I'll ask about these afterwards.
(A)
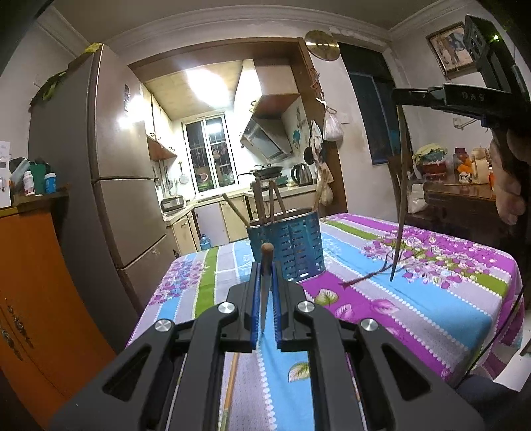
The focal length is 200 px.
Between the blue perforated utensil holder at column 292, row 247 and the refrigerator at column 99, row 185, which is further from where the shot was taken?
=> the refrigerator
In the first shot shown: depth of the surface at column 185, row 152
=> Estimated at 125.7 inches.
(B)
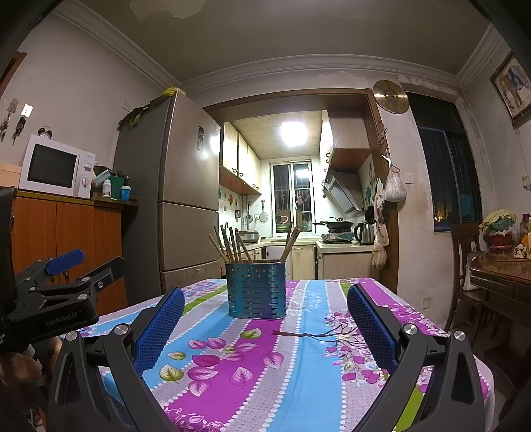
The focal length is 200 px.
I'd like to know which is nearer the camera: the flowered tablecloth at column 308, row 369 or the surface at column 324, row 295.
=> The flowered tablecloth at column 308, row 369 is nearer.
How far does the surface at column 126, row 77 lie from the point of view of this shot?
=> About 41.4 inches from the camera.
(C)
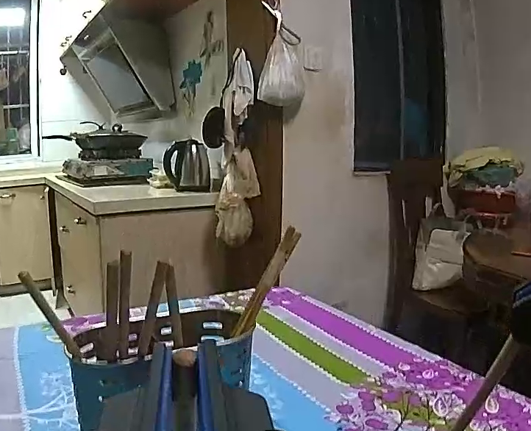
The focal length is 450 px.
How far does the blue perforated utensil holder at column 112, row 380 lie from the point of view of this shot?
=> Its depth is about 11.2 inches.
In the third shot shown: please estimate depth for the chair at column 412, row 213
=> I'd say 76.4 inches.
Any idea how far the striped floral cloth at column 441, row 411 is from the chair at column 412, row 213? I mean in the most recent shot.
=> The distance is about 62.1 inches.
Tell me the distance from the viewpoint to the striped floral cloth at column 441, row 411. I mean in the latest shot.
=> About 17.6 inches from the camera.
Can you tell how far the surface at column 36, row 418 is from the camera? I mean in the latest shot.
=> 15.7 inches or so.
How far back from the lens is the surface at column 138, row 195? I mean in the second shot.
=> Somewhere near 39.3 inches.
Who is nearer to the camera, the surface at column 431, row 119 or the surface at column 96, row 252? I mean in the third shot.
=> The surface at column 96, row 252 is closer.
